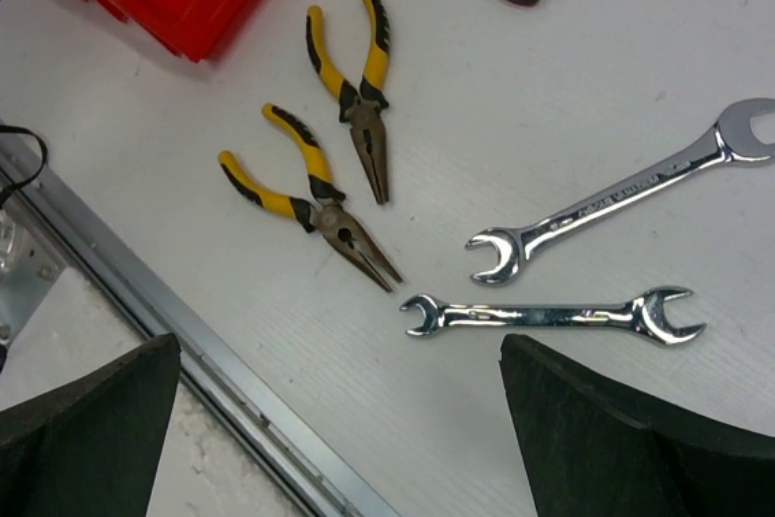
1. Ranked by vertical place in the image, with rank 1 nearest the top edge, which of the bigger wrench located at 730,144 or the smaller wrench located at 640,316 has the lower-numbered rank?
the bigger wrench
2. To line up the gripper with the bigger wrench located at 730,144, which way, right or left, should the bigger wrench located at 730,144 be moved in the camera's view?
left
